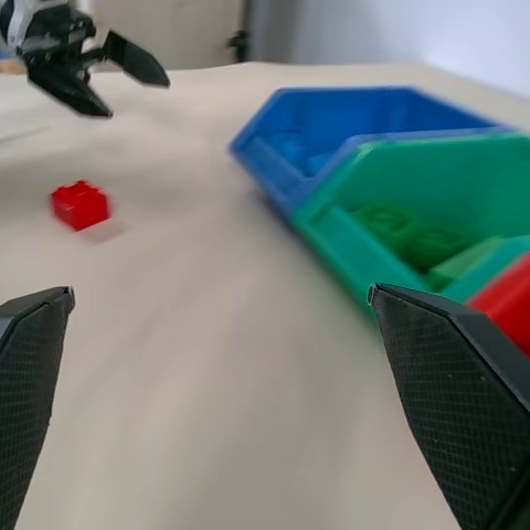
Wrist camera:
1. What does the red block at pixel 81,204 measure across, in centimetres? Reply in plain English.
The estimated width of the red block at pixel 81,204 is 3.9 centimetres.
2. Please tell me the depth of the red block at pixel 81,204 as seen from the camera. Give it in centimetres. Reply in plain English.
The distance from the camera to the red block at pixel 81,204 is 30.7 centimetres.
